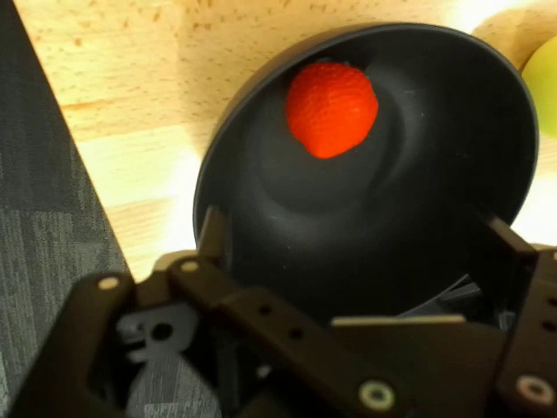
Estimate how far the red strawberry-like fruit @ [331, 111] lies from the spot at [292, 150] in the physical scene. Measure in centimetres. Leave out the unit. 5.7
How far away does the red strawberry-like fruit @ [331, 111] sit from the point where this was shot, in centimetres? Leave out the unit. 19.5
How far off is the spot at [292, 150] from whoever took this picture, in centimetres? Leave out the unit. 24.8
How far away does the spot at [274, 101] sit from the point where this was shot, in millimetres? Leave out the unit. 226
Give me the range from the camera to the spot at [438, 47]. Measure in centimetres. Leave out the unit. 18.3
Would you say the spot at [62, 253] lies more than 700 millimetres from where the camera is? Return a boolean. true
